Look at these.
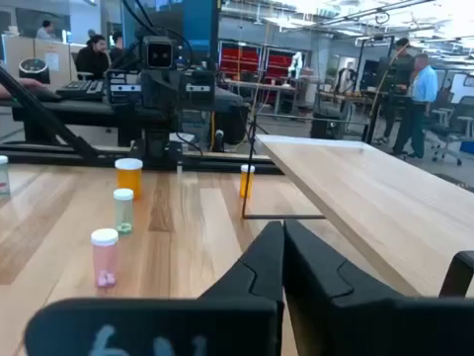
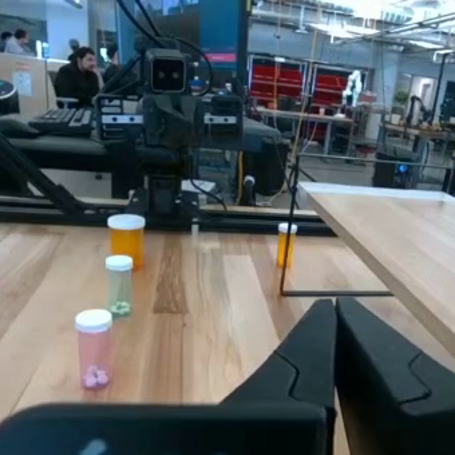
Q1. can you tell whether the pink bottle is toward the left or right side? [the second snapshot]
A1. Left

